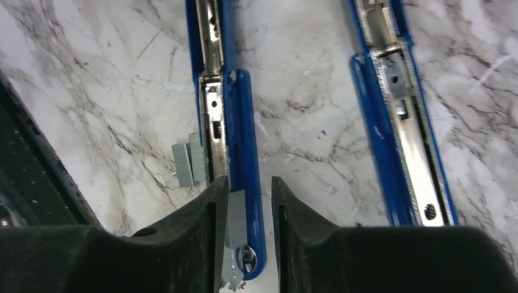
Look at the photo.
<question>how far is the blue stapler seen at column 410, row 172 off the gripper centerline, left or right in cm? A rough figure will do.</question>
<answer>For the blue stapler seen at column 410, row 172: 8 cm right.</answer>
